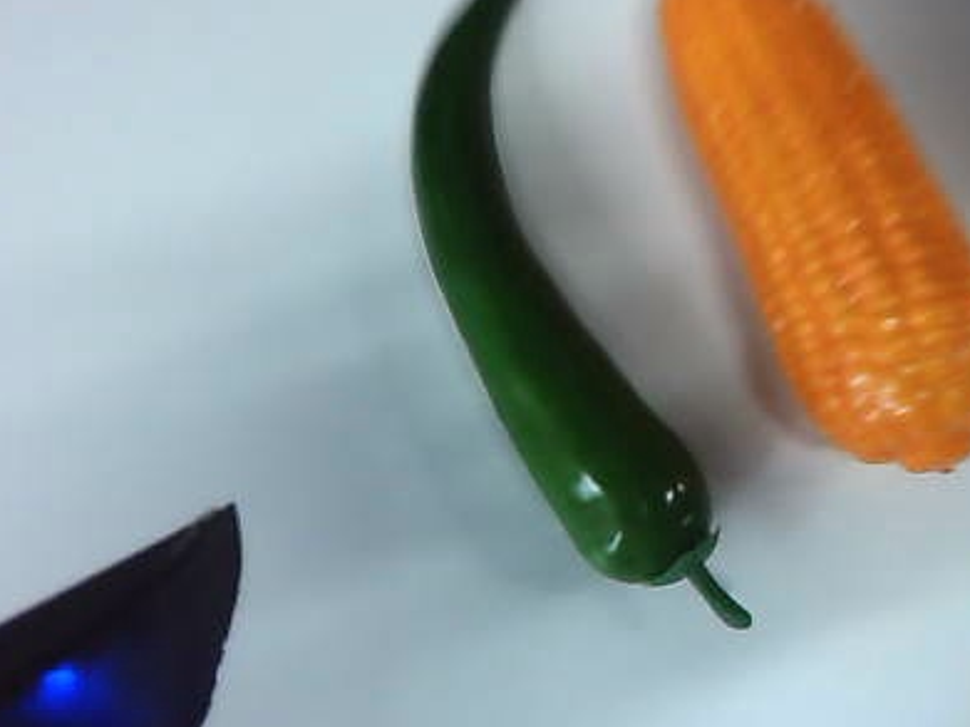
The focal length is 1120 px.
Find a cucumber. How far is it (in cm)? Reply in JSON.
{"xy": [537, 316], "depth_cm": 23.9}
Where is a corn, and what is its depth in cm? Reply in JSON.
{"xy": [832, 202], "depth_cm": 22.3}
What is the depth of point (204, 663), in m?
0.119
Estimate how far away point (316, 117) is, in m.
0.289
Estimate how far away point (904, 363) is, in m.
0.218
